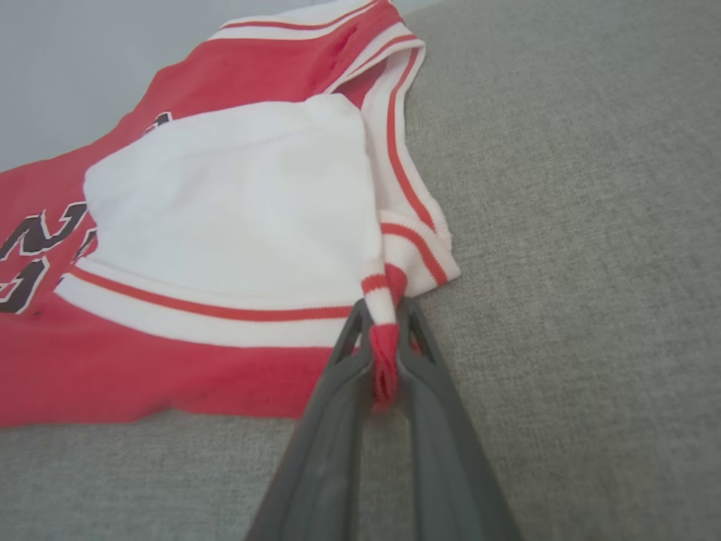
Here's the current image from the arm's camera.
### Which is closer to the camera if you compare point (x=389, y=217) and point (x=34, y=40)?
point (x=389, y=217)

### Along the viewing direction, how far away is point (x=616, y=90)?
about 4.8 inches

### Now determine: point (x=107, y=78) or point (x=418, y=301), which is farther from the camera?
point (x=107, y=78)

### depth of point (x=650, y=445)
about 2.7 inches

### How far off is point (x=34, y=40) from point (x=616, y=90)?
about 23.2 inches

### distance from camera to point (x=523, y=165)?
about 4.7 inches

